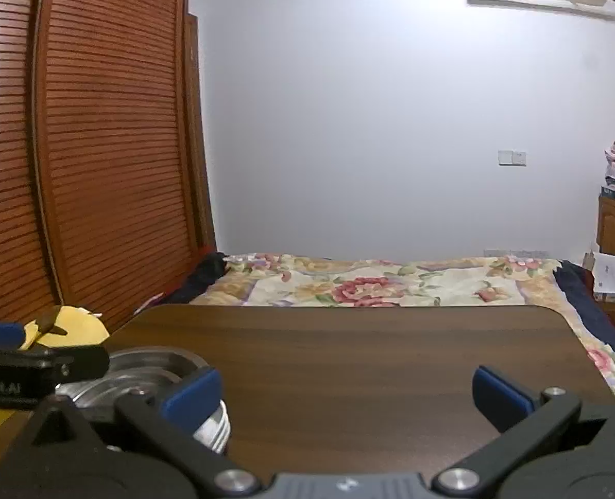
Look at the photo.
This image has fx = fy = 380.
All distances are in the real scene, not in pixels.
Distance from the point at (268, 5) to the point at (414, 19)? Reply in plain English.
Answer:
The 3D distance between the point at (414, 19) and the point at (268, 5) comes to 0.97 m.
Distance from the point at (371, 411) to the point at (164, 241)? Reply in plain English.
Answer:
The 3D distance between the point at (164, 241) and the point at (371, 411) comes to 1.24 m.
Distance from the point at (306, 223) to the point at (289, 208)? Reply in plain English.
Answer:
The 3D distance between the point at (289, 208) and the point at (306, 223) comes to 0.15 m.
